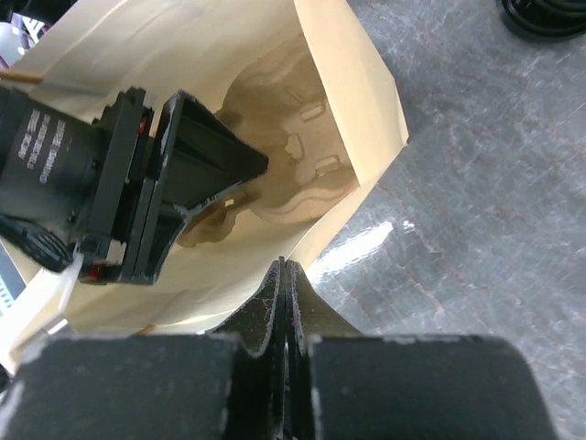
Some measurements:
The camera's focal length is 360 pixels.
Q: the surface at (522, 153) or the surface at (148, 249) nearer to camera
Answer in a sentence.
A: It looks like the surface at (148, 249) is nearer.
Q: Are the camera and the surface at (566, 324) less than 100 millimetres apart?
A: no
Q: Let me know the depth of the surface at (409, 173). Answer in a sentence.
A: I'd estimate 367 millimetres.
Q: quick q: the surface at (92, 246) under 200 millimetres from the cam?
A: yes
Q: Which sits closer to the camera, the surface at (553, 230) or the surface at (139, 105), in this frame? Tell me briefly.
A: The surface at (139, 105).
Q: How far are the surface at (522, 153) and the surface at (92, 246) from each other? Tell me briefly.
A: ~356 millimetres
